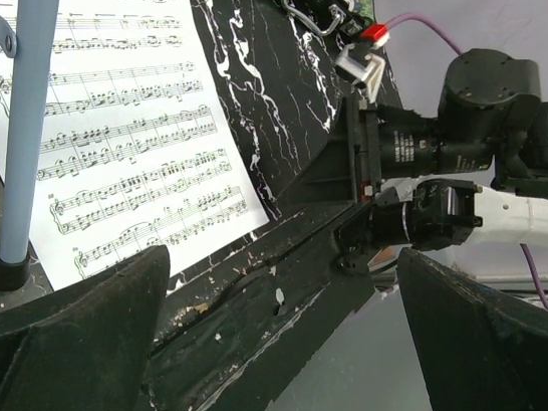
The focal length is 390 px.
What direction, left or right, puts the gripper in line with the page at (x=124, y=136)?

Hmm, left.

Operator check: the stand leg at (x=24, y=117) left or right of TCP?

Hmm, left.

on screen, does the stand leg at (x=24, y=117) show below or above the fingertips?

In the picture, the stand leg at (x=24, y=117) is above the fingertips.

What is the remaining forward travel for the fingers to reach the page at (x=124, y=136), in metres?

Approx. 0.169 metres.

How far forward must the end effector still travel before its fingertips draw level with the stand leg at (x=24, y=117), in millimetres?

About 60 millimetres, forward only.

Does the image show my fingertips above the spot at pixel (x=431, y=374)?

Yes.

